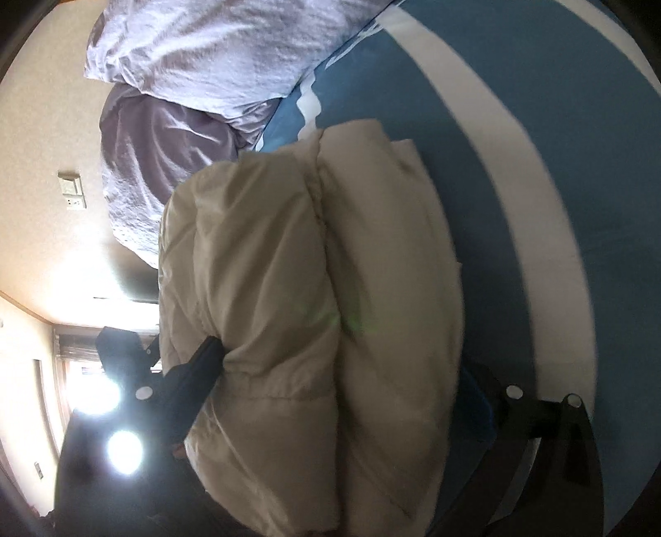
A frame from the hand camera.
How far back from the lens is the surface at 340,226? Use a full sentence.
The surface at 340,226 sits 0.089 m from the camera.

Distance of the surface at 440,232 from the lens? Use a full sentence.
The camera is separated from the surface at 440,232 by 0.086 m.

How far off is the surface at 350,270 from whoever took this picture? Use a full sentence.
The camera's distance to the surface at 350,270 comes out to 0.085 m.

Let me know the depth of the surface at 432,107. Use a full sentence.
The camera is separated from the surface at 432,107 by 0.108 m.

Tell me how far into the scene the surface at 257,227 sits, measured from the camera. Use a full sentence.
The surface at 257,227 has a depth from the camera of 0.082 m.

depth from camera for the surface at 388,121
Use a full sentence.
The estimated depth of the surface at 388,121 from the camera is 0.134 m.

